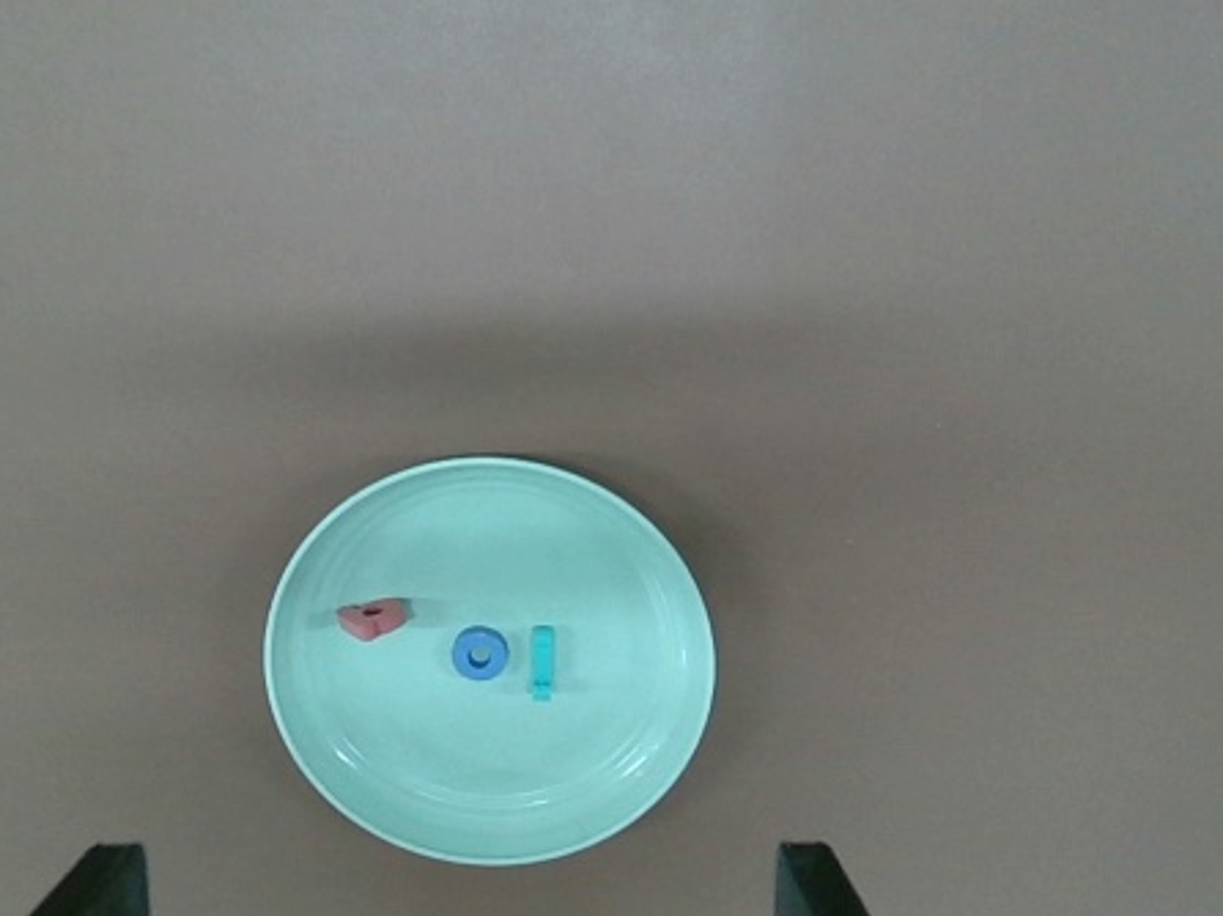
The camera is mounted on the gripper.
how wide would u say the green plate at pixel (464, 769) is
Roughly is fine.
about 20 cm
